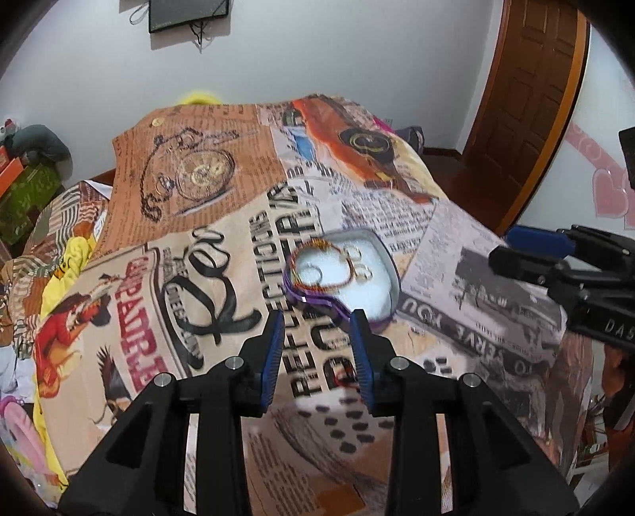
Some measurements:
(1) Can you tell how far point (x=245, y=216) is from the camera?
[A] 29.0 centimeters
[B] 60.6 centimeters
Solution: [A] 29.0 centimeters
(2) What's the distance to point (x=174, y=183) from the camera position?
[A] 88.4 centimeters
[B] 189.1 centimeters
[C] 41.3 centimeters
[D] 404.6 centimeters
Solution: [C] 41.3 centimeters
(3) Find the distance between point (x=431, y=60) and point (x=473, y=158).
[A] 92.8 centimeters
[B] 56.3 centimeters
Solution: [A] 92.8 centimeters
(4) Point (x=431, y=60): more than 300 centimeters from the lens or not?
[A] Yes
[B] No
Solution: [B] No
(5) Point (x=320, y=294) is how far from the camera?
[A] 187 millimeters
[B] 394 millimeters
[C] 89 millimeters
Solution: [A] 187 millimeters
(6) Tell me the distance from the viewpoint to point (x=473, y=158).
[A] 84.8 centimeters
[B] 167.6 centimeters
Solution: [B] 167.6 centimeters
